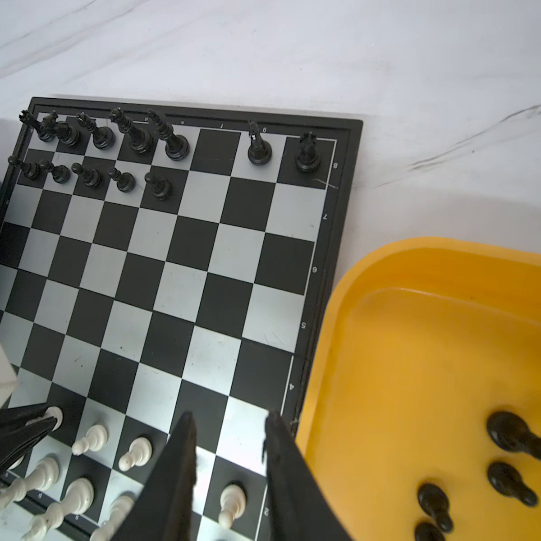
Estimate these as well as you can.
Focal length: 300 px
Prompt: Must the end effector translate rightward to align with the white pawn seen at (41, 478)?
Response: No.

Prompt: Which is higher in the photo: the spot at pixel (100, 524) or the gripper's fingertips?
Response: The gripper's fingertips.

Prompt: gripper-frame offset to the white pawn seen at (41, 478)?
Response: Left by 13.2 cm / down by 14.4 cm / forward by 6.7 cm.

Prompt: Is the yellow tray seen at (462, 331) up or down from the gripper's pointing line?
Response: Down.

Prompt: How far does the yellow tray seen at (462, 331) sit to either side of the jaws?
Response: Right by 14.9 cm.

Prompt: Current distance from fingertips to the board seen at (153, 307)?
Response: About 14.8 cm.

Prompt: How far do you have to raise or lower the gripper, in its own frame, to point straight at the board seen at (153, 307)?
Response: Down by 4.9 cm.

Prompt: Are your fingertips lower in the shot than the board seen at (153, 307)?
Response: Yes.

